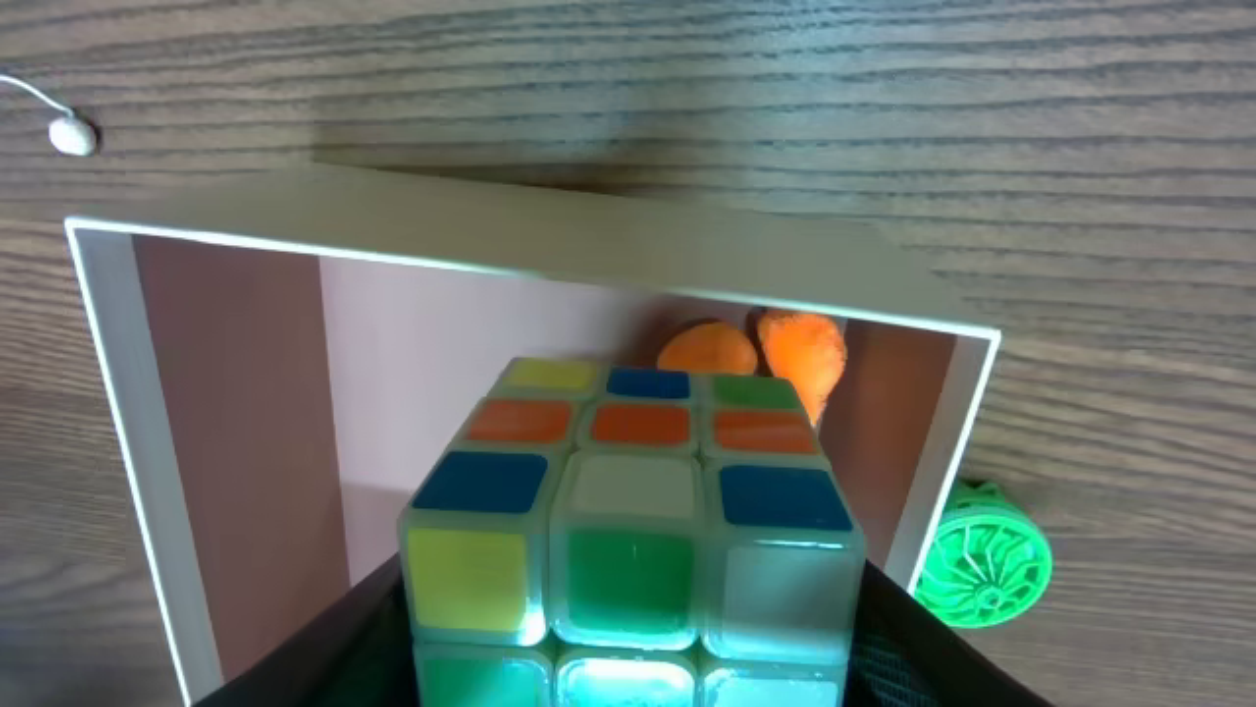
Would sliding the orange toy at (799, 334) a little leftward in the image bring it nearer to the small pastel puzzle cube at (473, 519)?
yes
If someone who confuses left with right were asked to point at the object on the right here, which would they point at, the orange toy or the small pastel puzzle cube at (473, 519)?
the small pastel puzzle cube
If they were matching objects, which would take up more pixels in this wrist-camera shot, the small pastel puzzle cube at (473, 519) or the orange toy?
the small pastel puzzle cube
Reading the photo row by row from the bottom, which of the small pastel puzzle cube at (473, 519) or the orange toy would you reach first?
the small pastel puzzle cube
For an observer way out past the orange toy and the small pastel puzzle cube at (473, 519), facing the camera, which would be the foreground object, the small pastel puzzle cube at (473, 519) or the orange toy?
the orange toy
